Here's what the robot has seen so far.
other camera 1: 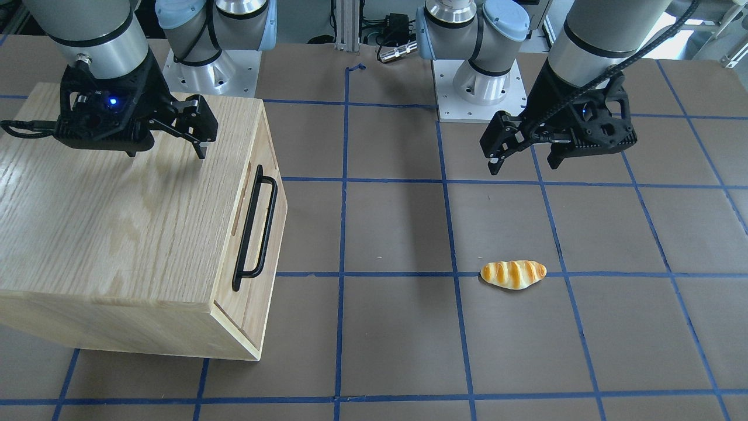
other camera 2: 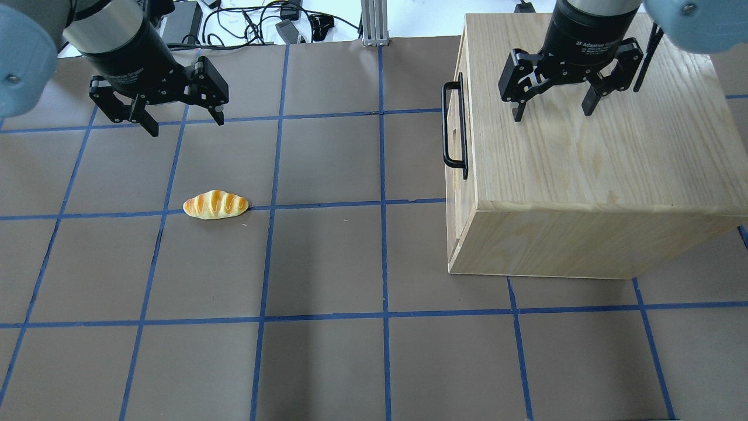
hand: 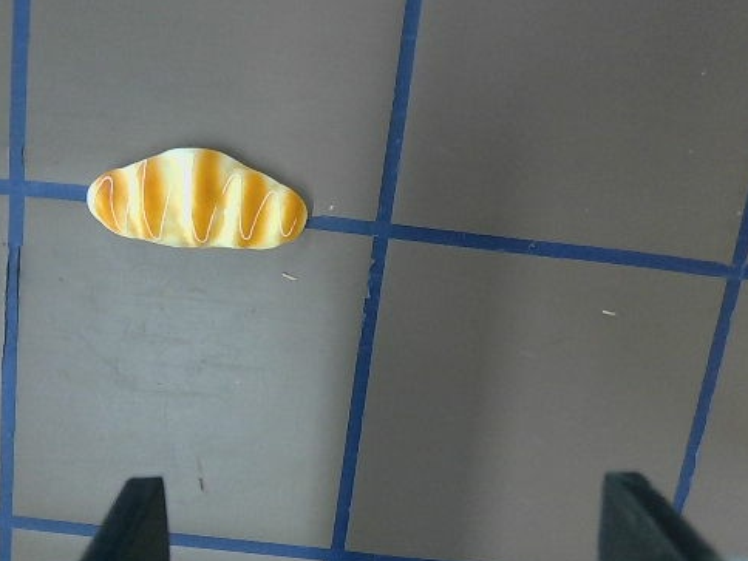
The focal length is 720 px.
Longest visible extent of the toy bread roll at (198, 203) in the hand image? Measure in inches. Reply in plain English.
5.4 inches, roughly.
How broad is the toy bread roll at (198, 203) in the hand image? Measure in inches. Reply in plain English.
2.3 inches, roughly.
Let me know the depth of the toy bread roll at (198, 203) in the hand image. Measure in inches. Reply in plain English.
Around 17.3 inches.
